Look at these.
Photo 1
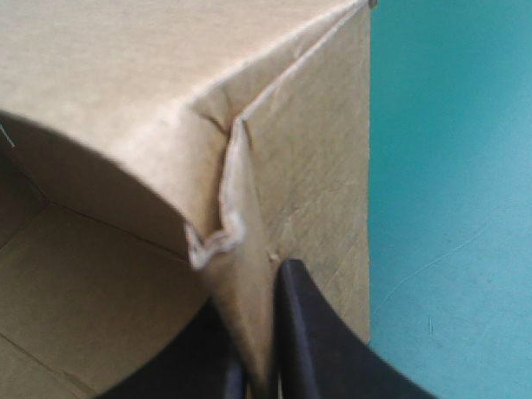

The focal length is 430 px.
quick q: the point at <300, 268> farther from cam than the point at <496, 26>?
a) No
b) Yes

a)

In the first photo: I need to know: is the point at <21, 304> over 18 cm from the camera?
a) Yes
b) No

a)

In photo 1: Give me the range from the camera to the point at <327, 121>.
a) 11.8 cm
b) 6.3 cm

a)

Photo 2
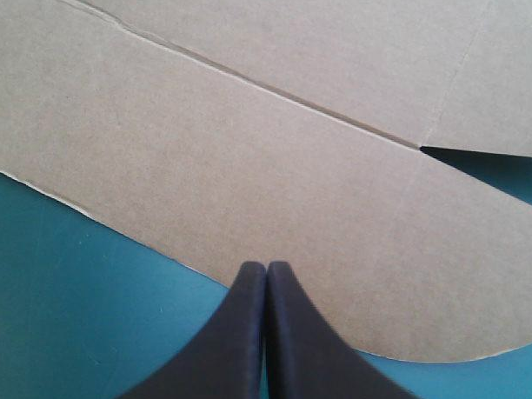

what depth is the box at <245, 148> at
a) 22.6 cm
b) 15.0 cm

a)

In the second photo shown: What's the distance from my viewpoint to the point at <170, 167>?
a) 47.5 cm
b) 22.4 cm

b)

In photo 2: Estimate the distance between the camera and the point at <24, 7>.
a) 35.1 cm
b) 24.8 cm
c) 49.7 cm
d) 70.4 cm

b)

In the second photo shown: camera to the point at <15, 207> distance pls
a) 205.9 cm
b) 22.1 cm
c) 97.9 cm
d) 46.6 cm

b)

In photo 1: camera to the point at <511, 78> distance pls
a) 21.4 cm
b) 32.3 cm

b)

